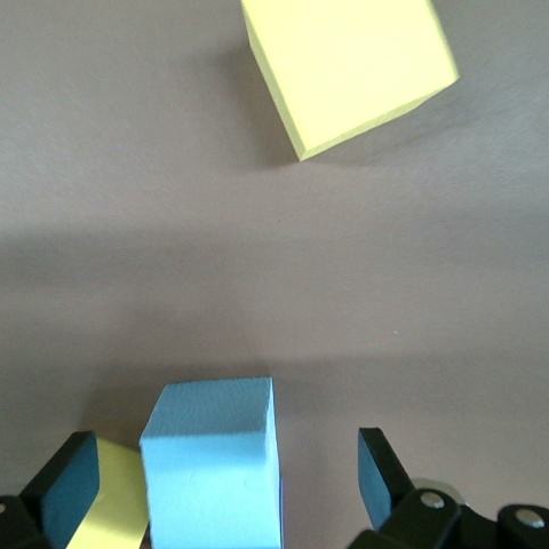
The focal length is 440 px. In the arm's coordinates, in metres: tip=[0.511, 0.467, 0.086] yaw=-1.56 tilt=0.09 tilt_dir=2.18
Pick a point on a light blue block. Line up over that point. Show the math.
Light blue block: at (207, 440)
Spot straight below the gripper: (248, 358)
Error right in the picture ≈ -0.013 m
Error up in the picture ≈ -0.017 m
Picture right, in the arm's axes = (cos(yaw), sin(yaw)) = (cos(-1.56), sin(-1.56)) = (0.011, -1.000)
Picture up, in the arm's axes = (-sin(yaw), cos(yaw)) = (1.000, 0.011)
Move = error right * picture right + error up * picture up = -0.013 * (0.011, -1.000) + (-0.017) * (1.000, 0.011) = (-0.017, 0.013) m
Target = tip + move = (0.511, 0.467) + (-0.017, 0.013) = (0.494, 0.480) m
Length of the move = sqrt((-0.017)^2 + 0.013^2) = 0.021 m
Lined up to begin with (within 0.02 m)? 0.021 >= 0.02, so no
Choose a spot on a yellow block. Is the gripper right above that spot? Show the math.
Yellow block: at (348, 65)
Spot straight below the gripper: (248, 358)
Error right in the picture ≈ 0.043 m
Error up in the picture ≈ 0.136 m
Picture right, in the arm's axes = (cos(yaw), sin(yaw)) = (cos(-1.56), sin(-1.56)) = (0.011, -1.000)
Picture up, in the arm's axes = (-sin(yaw), cos(yaw)) = (1.000, 0.011)
Move = error right * picture right + error up * picture up = 0.043 * (0.011, -1.000) + 0.136 * (1.000, 0.011) = (0.136, -0.042) m
Target = tip + move = (0.511, 0.467) + (0.136, -0.042) = (0.647, 0.425) m
Length of the move = sqrt(0.136^2 + (-0.042)^2) = 0.142 m
Lined up (within 0.02 m)? 0.142 >= 0.02, so no
